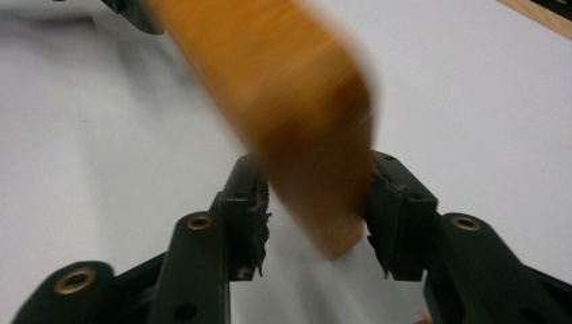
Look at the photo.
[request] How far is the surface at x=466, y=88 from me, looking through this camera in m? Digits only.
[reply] 0.221
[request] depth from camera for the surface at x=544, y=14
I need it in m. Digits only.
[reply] 0.308
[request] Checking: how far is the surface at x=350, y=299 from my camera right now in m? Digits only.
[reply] 0.132
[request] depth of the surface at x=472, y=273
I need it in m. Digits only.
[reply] 0.052
